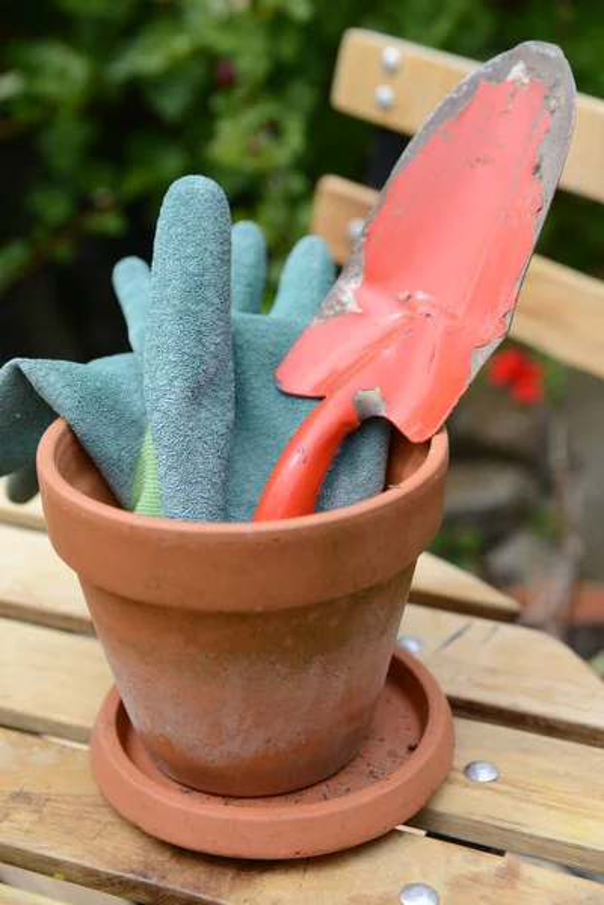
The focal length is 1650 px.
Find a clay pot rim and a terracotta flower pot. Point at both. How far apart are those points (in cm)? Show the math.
Clay pot rim: pixel (228, 530), depth ~ 52.4 cm
Terracotta flower pot: pixel (246, 617), depth ~ 54.1 cm
Gap across the image ~ 3.0 cm
Depth gap = 54.1 - 52.4 = 1.7 cm
Straight-line distance = sqrt(gap across the image**2 + depth gap**2) = sqrt(3.0**2 + 1.7**2) = 3.4 cm
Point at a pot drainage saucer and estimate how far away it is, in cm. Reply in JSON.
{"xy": [299, 813], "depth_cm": 57.3}
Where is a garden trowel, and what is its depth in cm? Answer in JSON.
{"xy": [431, 267], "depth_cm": 63.6}
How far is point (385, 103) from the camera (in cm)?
94.8
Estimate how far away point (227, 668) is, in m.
0.553
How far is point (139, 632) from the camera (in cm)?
55.5
